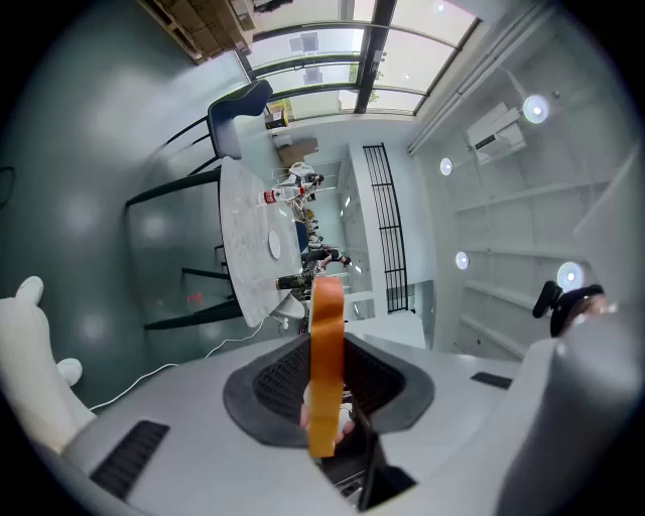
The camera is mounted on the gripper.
### Tell me: point <318, 324> or point <408, 204>, which is nearer the camera?
Point <318, 324>

### Which is more close to camera, point <358, 145> or point <327, 197>?
Point <358, 145>

### Give me the range from the camera to point <382, 228>.
4.67 m

